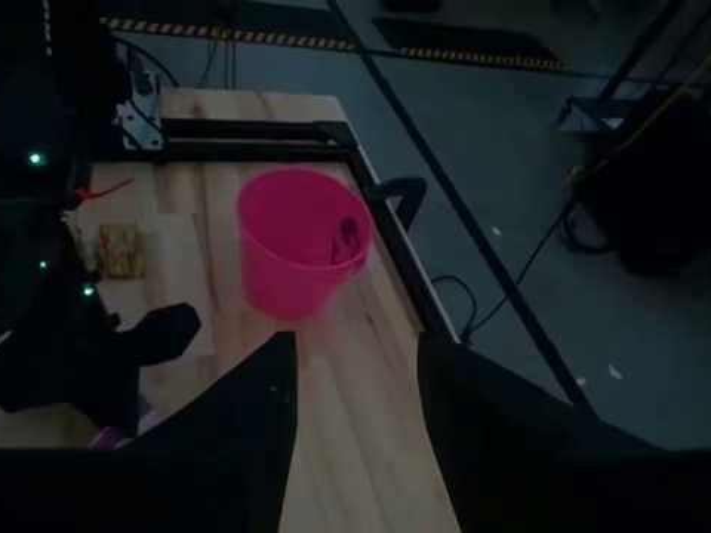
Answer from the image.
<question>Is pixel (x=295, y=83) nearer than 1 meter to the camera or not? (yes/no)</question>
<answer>No.</answer>
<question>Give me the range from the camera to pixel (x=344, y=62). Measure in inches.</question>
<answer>Approximately 110.1 inches.</answer>
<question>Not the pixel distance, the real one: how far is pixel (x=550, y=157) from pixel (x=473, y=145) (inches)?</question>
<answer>Approximately 19.0 inches.</answer>
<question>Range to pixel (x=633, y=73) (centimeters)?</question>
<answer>Approximately 329.6 centimeters.</answer>
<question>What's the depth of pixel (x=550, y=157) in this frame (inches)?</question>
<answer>Approximately 108.8 inches.</answer>
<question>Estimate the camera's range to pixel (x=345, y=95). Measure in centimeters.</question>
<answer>Approximately 256.4 centimeters.</answer>
